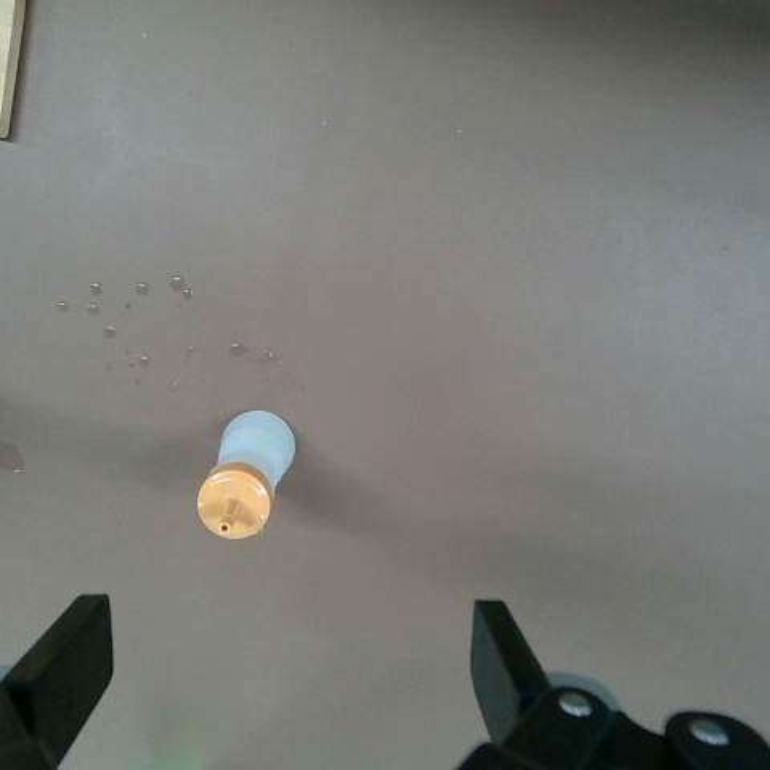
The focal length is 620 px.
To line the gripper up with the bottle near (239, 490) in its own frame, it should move 5.6cm to the left and 4.6cm down.
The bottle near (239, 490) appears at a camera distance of 44.4cm.
